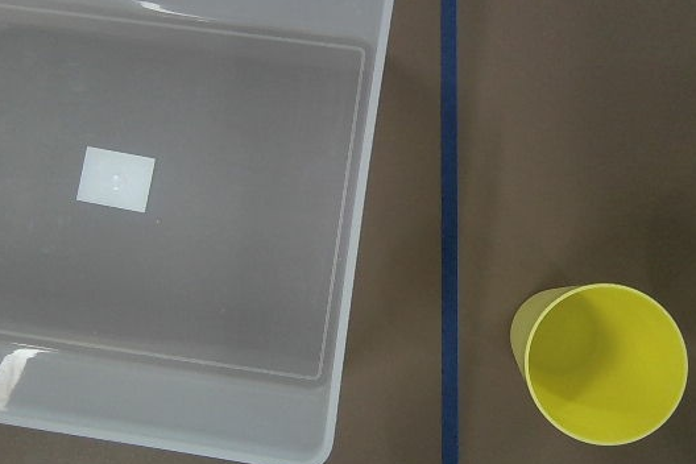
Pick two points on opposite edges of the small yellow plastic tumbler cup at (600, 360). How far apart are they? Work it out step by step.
True size ≈ 8.6 cm
Opposite edges: (590, 285), (612, 444)
Size in pixels = sqrt((612 - 590)^2 + (444 - 285)^2) = 161 px
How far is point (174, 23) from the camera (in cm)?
39.0
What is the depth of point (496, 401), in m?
0.373
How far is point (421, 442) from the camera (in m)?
0.373
